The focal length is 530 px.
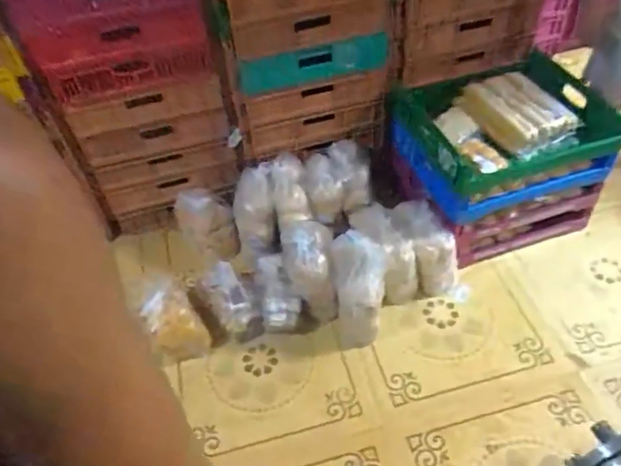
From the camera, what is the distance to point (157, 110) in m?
1.66

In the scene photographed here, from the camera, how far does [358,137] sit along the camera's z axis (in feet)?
5.71

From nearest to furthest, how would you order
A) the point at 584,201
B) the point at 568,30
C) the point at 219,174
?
the point at 584,201
the point at 219,174
the point at 568,30

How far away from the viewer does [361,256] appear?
57.81 inches

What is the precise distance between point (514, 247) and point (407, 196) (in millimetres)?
406

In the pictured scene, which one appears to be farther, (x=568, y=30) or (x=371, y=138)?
(x=568, y=30)

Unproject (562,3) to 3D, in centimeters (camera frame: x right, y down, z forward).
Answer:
(106.3, -96.6, 222.0)

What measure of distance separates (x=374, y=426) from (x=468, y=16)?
1.26 metres

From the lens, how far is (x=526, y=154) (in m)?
1.51

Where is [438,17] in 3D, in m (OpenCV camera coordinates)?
(0.400, -0.675, 1.654)

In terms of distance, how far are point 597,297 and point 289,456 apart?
1112 millimetres

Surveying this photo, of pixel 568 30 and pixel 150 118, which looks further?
pixel 568 30

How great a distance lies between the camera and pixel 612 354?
148.7 centimetres

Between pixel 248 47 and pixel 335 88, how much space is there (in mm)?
299

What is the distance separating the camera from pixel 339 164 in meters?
1.75

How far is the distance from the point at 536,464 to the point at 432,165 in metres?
0.86

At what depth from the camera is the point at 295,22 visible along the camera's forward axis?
5.066 feet

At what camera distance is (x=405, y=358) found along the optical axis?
1548mm

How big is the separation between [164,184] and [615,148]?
140.9cm

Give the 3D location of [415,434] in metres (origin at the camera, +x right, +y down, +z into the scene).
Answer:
(0.279, 0.538, 1.405)

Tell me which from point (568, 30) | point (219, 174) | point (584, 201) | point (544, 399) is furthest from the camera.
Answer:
point (568, 30)

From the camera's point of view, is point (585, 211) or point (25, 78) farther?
point (585, 211)

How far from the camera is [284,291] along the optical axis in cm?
160.7
